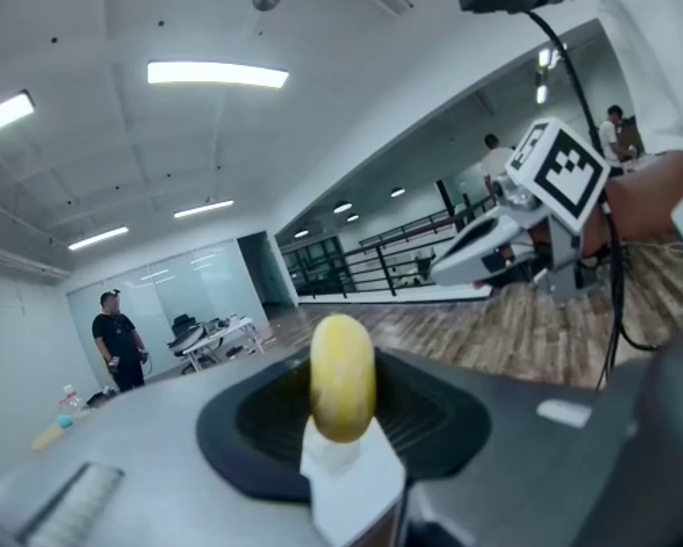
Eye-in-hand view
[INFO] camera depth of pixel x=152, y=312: 3.45 metres
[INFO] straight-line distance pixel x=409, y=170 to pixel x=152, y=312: 8.56 metres
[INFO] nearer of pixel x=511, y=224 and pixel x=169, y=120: pixel x=511, y=224
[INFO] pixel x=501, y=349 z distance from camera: 1.27 metres
